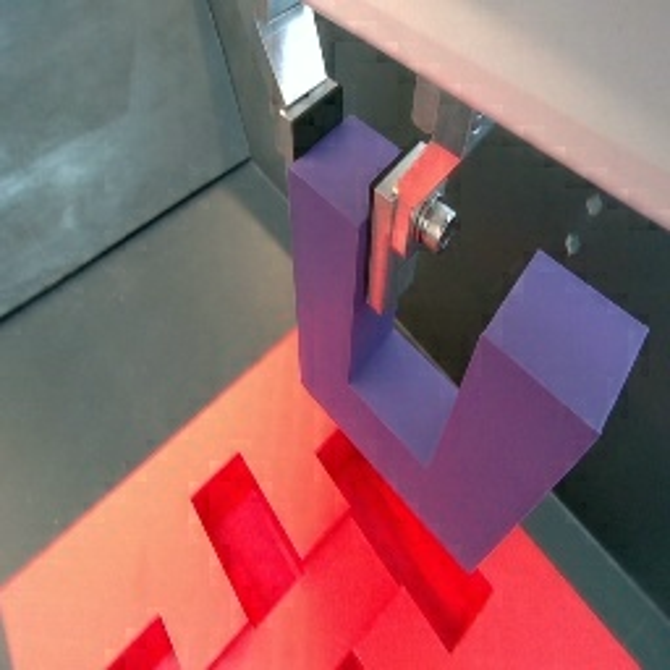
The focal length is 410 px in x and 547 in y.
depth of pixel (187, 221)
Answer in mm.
419mm
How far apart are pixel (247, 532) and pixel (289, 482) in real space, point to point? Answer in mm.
56mm
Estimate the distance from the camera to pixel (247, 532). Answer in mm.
267mm
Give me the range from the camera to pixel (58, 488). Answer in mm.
293mm
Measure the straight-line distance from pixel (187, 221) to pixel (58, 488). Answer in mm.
218mm
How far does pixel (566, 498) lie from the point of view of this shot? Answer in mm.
272mm
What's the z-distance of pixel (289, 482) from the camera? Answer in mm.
235mm
